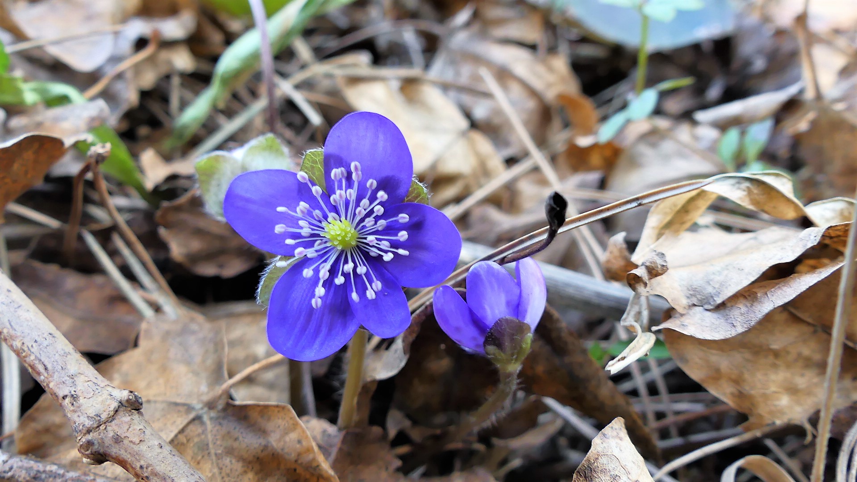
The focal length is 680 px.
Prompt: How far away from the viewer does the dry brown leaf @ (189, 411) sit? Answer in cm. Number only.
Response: 8.2

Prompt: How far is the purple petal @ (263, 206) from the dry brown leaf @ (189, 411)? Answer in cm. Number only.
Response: 2.8

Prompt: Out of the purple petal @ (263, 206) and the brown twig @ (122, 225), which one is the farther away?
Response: brown twig

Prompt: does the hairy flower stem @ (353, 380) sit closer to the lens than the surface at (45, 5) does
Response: yes

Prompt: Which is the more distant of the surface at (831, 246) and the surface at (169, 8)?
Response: surface at (169, 8)

